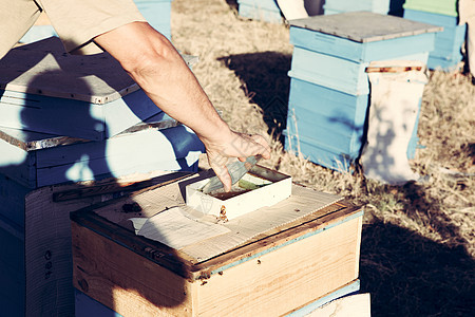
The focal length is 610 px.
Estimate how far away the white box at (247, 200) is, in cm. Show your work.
Endpoints: (186, 205), (291, 178)
Actual size ≈ 38.5 cm
Apparent size = sqrt((291 - 186)^2 + (205 - 178)^2) = 108 px
Distance = focal length * actual size / apparent size = 610 * 38.5 / 108 = 217.5 cm
